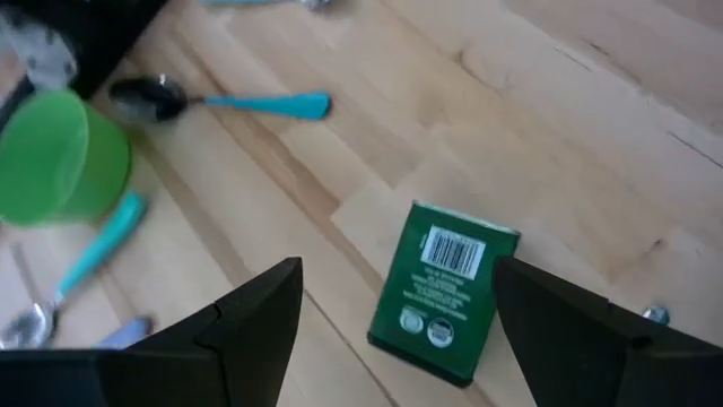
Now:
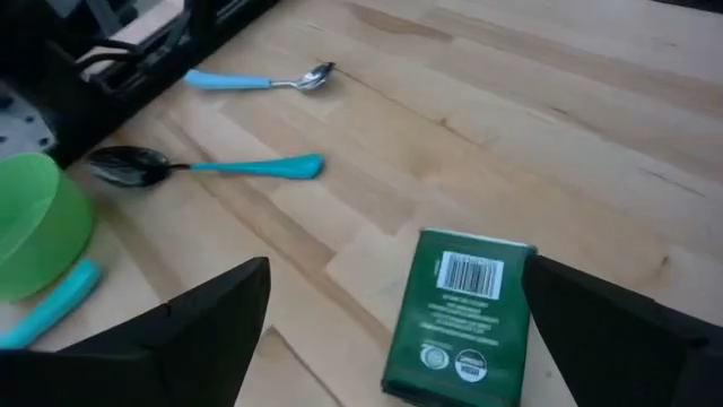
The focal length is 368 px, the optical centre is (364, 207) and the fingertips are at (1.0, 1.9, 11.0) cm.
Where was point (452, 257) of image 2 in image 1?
[438, 233]
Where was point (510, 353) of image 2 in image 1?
[475, 327]
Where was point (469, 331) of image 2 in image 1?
[443, 304]
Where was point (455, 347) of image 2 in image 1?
[430, 315]
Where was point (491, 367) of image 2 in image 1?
[457, 337]
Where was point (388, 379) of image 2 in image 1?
[372, 333]
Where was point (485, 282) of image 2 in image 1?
[464, 261]
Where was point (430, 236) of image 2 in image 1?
[421, 210]
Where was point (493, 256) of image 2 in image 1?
[476, 236]
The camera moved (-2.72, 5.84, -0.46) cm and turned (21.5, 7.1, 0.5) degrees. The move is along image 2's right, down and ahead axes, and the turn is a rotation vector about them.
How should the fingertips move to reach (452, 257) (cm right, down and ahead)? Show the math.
Same point in image 1: (438, 233)
Lens distortion: small
With the camera's turn undone = (438, 233) rotated by (-21.5, -7.1, -0.5) degrees = (397, 381)
Parallax in y = 381 - 257 = 124 px
Pixels from centre = 381 - 207 = 174 px
Depth = (focal length * move down - pixels from centre * move ahead) / parallax = (368 * 5.84 - 174 * (-0.46)) / 124 = (2149.12 - (-80.04)) / 124 = 2229.16 / 124 = 18.0 cm
Right of the camera = (x - centre x) * depth / focal length = (452 - 364) * 18.0 / 368 = 4.3 cm
Down from the camera = (y - centre y) * depth / focal length = (257 - 207) * 18.0 / 368 = 2.4 cm
From the fingertips = (right, down, depth) - fingertips = (4.3, 2.4, 18.0) - (1.0, 1.9, 11.0) = (3.3, 0.5, 7.0) cm
Between the fingers? no
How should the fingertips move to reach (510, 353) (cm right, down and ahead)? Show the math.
Same point in image 1: (475, 327)
Lens distortion: small
With the camera's turn undone = (475, 327) rotated by (-21.5, -7.1, -0.5) degrees = (447, 502)
Parallax in y = 502 - 353 = 149 px
Pixels from centre = 502 - 207 = 295 px
Depth = (focal length * move down - pixels from centre * move ahead) / parallax = (368 * 5.84 - 295 * (-0.46)) / 149 = (2149.12 - (-135.7)) / 149 = 2284.82 / 149 = 15.3 cm
Right of the camera = (x - centre x) * depth / focal length = (510 - 364) * 15.3 / 368 = 6.1 cm
Down from the camera = (y - centre y) * depth / focal length = (353 - 207) * 15.3 / 368 = 6.1 cm
From the fingertips = (right, down, depth) - fingertips = (6.1, 6.1, 15.3) - (1.0, 1.9, 11.0) = (5.1, 4.2, 4.3) cm
Between the fingers? no
